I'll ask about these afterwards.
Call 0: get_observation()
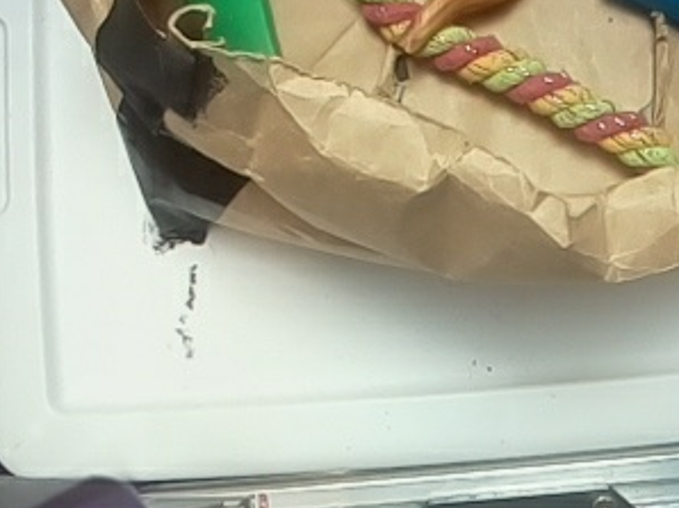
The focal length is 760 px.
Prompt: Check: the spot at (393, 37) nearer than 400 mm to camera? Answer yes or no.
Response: yes

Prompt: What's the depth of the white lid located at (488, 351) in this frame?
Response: I'd say 292 mm.

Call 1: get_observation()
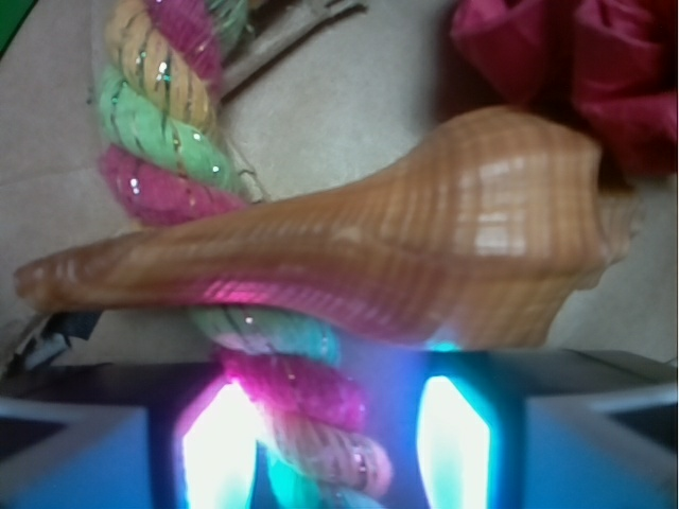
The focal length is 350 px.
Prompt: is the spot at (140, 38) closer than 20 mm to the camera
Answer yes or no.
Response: no

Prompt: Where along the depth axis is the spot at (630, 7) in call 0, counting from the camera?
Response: It's 286 mm away.

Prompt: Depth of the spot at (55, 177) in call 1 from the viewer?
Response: 48 mm or so.

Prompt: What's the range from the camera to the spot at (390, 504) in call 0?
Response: About 296 mm.

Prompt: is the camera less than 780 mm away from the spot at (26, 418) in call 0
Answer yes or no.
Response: yes

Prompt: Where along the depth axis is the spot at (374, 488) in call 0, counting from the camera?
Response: Depth: 297 mm.

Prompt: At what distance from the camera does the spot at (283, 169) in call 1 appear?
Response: Somewhere near 48 mm.

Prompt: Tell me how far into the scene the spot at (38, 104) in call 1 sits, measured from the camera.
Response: About 48 mm.

